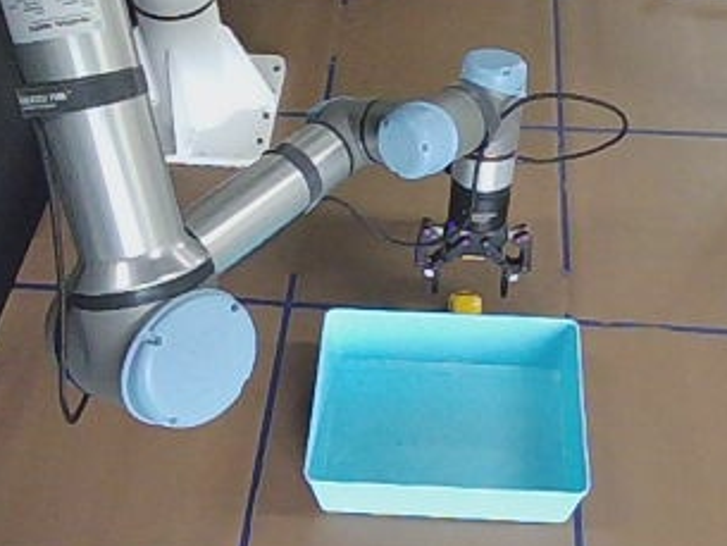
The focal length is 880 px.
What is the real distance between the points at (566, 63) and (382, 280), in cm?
58.7
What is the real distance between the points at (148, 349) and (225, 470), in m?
0.47
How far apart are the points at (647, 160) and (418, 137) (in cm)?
64.4
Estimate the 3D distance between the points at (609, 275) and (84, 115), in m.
0.84
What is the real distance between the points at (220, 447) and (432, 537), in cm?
29.4
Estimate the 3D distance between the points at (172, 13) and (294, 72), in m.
0.31
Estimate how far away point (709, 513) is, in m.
1.07
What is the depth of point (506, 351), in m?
1.18
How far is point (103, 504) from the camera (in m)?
1.08
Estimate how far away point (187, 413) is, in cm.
70.6
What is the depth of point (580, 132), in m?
1.46
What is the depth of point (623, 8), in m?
1.66
